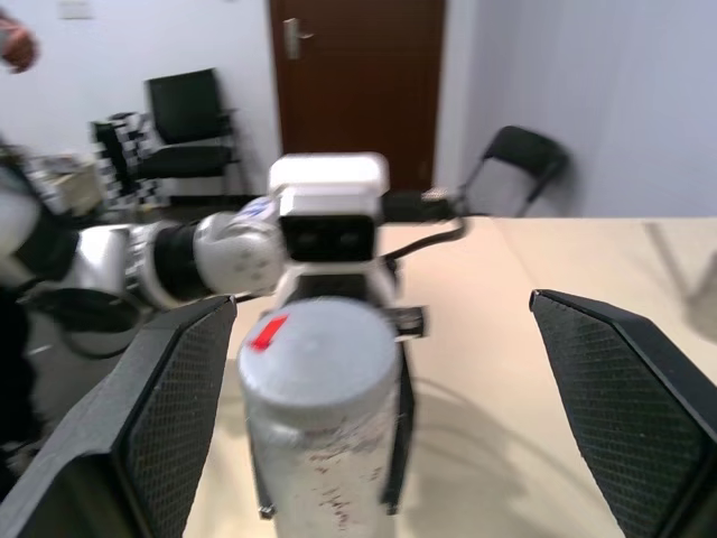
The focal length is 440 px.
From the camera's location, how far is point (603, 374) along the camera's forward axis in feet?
0.249

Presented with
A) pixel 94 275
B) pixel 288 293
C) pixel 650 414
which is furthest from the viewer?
pixel 94 275

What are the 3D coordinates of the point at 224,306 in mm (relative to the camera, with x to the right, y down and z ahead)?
(-27, 9, 97)

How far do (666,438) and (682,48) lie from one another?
1.050 m

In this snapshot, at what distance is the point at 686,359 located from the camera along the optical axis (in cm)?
6.6

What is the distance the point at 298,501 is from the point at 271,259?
164 millimetres

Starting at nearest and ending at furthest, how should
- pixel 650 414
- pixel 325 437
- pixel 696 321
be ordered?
pixel 650 414
pixel 325 437
pixel 696 321

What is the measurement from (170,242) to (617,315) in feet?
0.918

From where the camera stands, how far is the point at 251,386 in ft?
0.416

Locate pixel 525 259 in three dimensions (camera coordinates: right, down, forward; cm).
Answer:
(23.3, -1.0, 57.7)

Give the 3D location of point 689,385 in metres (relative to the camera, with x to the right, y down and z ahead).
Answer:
(0.049, 0.017, 0.062)

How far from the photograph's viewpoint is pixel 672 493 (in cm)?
6.1

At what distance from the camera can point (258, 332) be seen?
0.147 m

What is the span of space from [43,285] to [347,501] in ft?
0.847

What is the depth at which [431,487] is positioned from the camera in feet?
0.995

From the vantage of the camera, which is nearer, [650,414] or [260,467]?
[650,414]

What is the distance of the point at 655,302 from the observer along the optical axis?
19.23 inches

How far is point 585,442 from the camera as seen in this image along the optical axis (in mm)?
82

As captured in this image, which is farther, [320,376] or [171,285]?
[171,285]

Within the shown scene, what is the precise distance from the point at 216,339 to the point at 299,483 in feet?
0.221

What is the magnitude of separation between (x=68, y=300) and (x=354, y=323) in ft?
0.792

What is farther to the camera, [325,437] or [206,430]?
[325,437]

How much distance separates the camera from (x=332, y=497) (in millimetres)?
136
